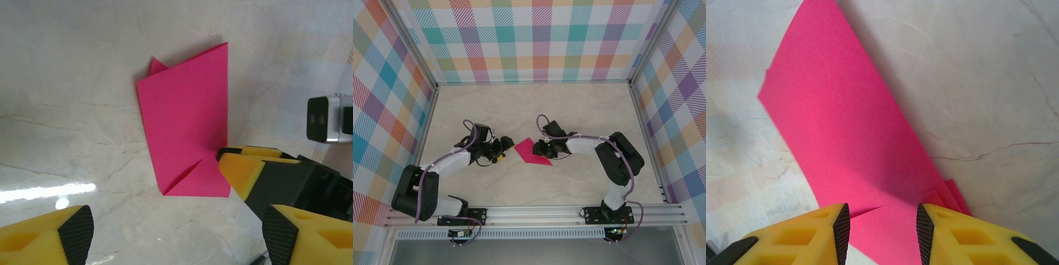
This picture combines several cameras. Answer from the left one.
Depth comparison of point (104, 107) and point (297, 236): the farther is point (104, 107).
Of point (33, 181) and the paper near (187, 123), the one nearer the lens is point (33, 181).
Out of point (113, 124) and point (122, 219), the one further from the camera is point (122, 219).
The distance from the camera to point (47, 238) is 6 centimeters.
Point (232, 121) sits 25 centimeters from the camera.
